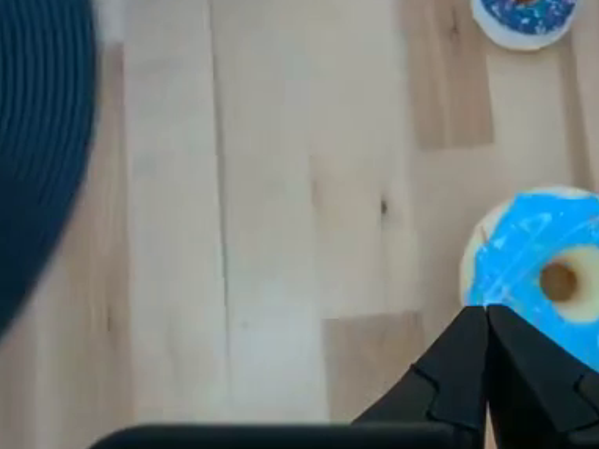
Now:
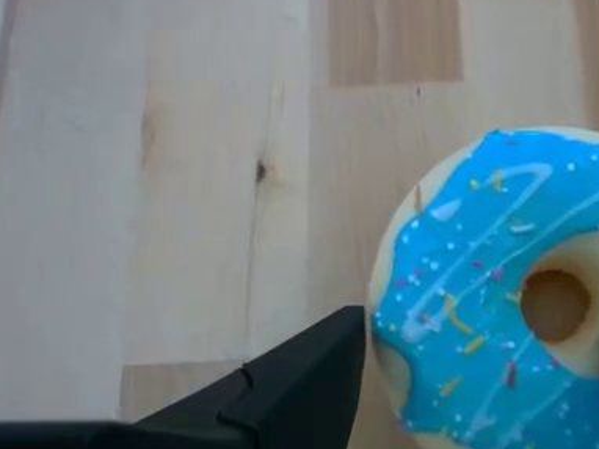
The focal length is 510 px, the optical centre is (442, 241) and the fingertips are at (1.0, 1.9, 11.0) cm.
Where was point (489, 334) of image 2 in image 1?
[526, 299]
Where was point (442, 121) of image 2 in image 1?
[486, 168]
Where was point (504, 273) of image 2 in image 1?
[531, 271]
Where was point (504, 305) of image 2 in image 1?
[533, 288]
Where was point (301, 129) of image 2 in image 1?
[405, 179]
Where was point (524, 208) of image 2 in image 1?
[539, 237]
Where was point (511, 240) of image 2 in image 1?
[534, 255]
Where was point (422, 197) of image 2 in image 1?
[486, 233]
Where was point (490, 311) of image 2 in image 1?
[526, 292]
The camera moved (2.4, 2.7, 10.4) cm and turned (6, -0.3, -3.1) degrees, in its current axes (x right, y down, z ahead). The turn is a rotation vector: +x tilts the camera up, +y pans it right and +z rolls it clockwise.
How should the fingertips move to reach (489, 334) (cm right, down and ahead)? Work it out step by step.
In image 1: (526, 299)
Lens distortion: small
Corrected for the turn = (526, 299) rotated by (-6, 0.3, 3.1) degrees = (526, 359)
Disparity in x = 526 − 489 = 37 px
Pixels from centre = 526 − 442 = 84 px
Depth = (focal length × move right − pixels from centre × move ahead) ÷ disparity = (510 × 2.4 − 84 × 10.4) ÷ 37 = (1224 − 873.6) ÷ 37 = 350.4 ÷ 37 = 9.5 cm
Right of the camera = (x − centre x) × depth ÷ focal length = (489 − 442) × 9.5 ÷ 510 = 0.9 cm
Down from the camera = (y − centre y) × depth ÷ focal length = (334 − 241) × 9.5 ÷ 510 = 1.7 cm
From the fingertips = (right, down, depth) − fingertips = (0.9, 1.7, 9.5) − (1.0, 1.9, 11.0) = (-0.1, -0.2, -1.5) cm
If I closed now, would that point be between the fingertips? yes
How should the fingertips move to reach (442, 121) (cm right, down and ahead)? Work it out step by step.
In image 1: (486, 168)
Lens distortion: small
Corrected for the turn = (486, 168) rotated by (-6, 0.3, 3.1) degrees = (491, 224)
Disparity in y = 224 − 121 = 103 px
Pixels from centre = 224 − 241 = -17 px
Depth = (focal length × move down − pixels from centre × move ahead) ÷ disparity = (510 × 2.7 − (-17) × 10.4) ÷ 103 = (1377 − (-176.8)) ÷ 103 = 1553.8 ÷ 103 = 15.1 cm
Right of the camera = (x − centre x) × depth ÷ focal length = (442 − 442) × 15.1 ÷ 510 = 0.0 cm
Down from the camera = (y − centre y) × depth ÷ focal length = (121 − 241) × 15.1 ÷ 510 = -3.6 cm
From the fingertips = (right, down, depth) − fingertips = (0.0, -3.6, 15.1) − (1.0, 1.9, 11.0) = (-1.0, -5.5, 4.1) cm
If I closed now, would that point be between the fingertips? no
